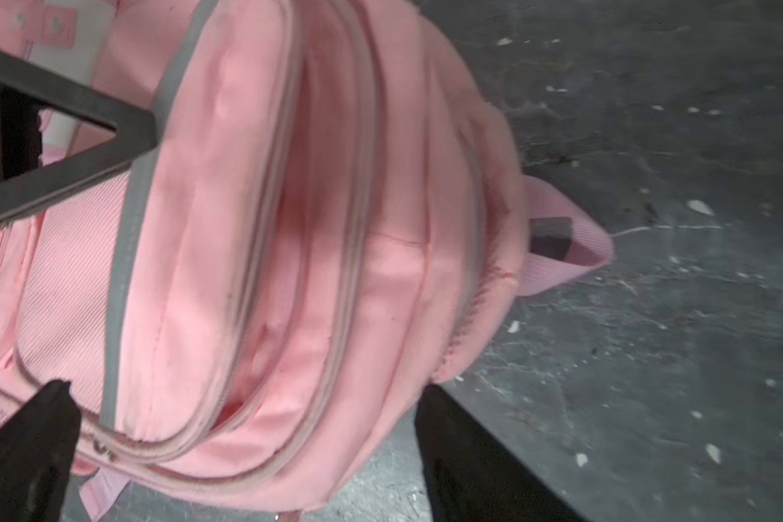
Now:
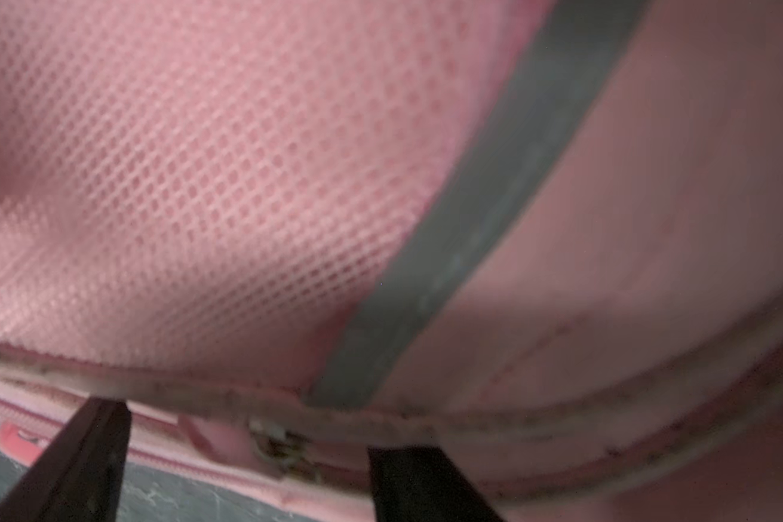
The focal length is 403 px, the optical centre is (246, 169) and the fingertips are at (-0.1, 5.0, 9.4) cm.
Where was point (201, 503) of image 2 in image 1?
[176, 520]
